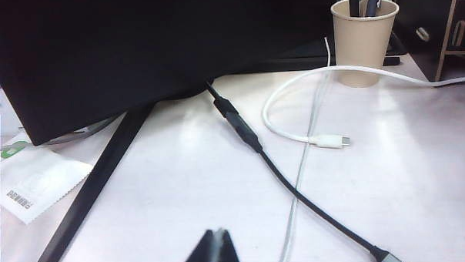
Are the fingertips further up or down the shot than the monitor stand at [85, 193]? Down
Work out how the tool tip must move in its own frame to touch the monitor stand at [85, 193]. Left: 14.2 cm / down: 14.5 cm / forward: 16.9 cm
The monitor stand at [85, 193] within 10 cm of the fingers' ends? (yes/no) No
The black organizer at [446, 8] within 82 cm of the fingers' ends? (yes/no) Yes
